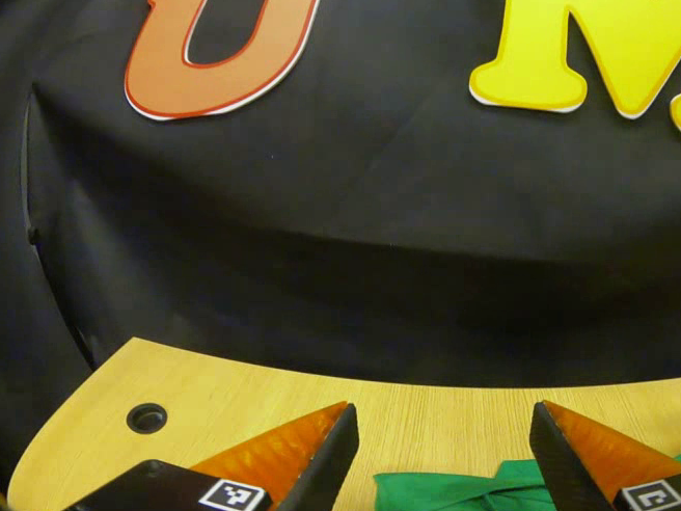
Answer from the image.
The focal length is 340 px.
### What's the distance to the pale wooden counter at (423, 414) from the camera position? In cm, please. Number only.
29.0

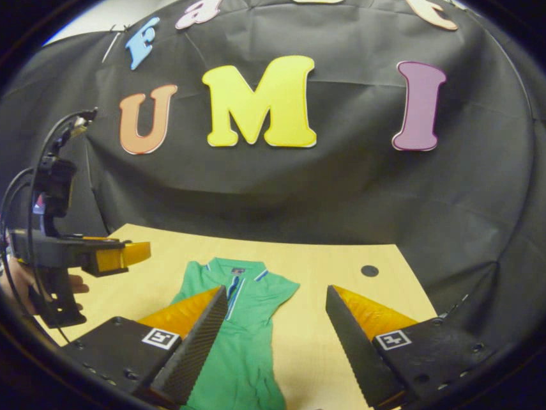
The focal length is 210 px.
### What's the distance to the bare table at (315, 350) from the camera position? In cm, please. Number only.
29.5

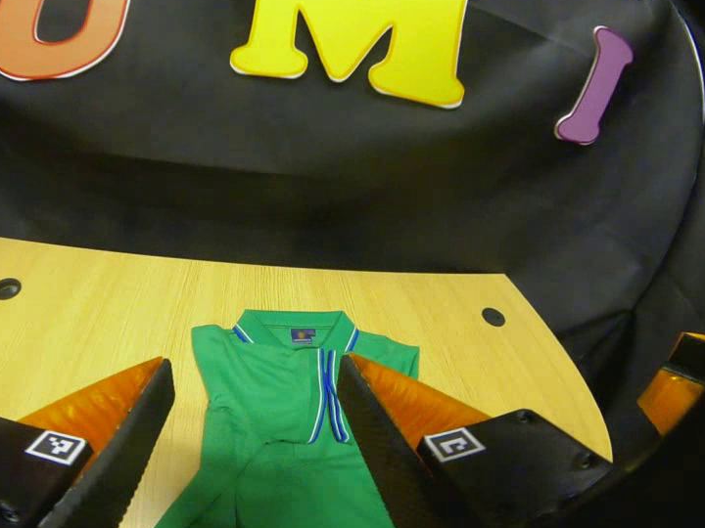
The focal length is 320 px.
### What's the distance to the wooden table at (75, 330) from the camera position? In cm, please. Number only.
26.9

